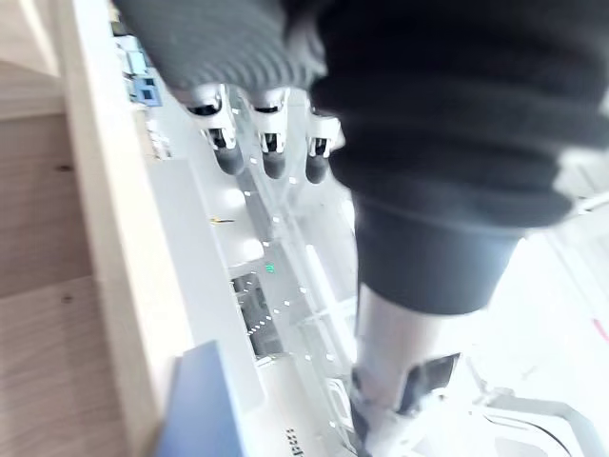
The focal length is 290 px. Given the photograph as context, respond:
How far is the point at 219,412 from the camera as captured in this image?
124 millimetres

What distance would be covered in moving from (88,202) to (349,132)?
0.131 meters

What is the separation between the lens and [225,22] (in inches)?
4.18

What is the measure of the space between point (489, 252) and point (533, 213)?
1.8 centimetres

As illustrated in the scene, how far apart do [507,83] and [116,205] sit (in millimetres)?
154

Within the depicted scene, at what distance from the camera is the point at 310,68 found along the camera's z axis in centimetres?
8.5

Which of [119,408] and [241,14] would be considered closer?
[241,14]

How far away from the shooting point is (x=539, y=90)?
5.0cm

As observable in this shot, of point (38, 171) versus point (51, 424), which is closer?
point (51, 424)

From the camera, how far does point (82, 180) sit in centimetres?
13.4

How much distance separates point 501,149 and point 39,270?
20.5 centimetres

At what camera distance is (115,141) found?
169mm

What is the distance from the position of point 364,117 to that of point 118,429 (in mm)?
169

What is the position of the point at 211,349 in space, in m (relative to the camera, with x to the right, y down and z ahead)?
(-0.062, 0.070, 0.177)

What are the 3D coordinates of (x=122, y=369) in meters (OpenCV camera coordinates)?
(-0.077, 0.054, 0.117)

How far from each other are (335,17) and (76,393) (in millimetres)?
181

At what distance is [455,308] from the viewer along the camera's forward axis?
119 millimetres

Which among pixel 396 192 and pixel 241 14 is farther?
pixel 241 14

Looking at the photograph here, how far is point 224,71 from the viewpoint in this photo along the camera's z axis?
125mm

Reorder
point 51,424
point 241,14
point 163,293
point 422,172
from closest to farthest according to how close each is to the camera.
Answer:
point 422,172, point 241,14, point 51,424, point 163,293

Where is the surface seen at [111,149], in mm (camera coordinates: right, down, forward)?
(-110, -48, 158)

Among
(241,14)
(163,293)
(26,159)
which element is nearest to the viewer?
(241,14)

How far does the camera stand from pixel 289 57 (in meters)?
0.094
